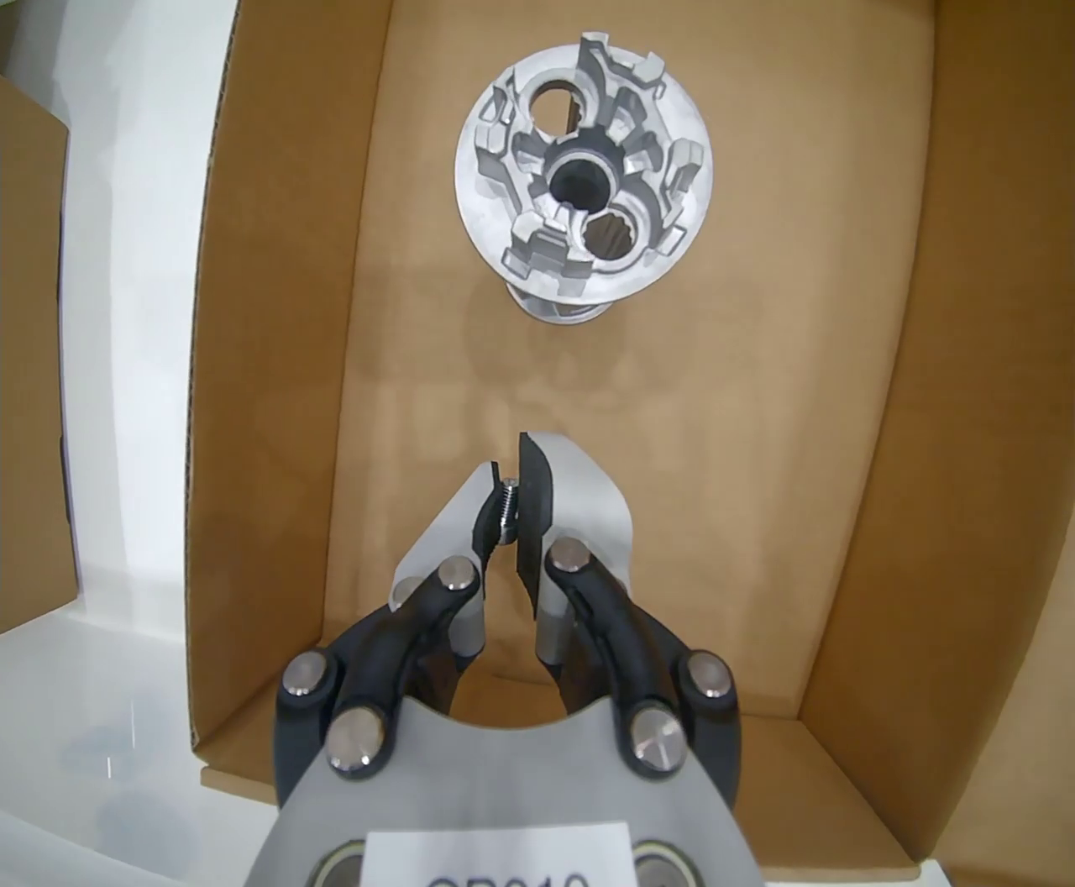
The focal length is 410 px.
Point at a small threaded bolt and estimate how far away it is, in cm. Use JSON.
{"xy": [505, 503], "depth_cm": 11.8}
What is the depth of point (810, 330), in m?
0.156
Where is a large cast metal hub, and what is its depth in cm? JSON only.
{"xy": [584, 221], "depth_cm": 9.3}
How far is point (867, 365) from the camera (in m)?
0.156
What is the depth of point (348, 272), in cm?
14.6
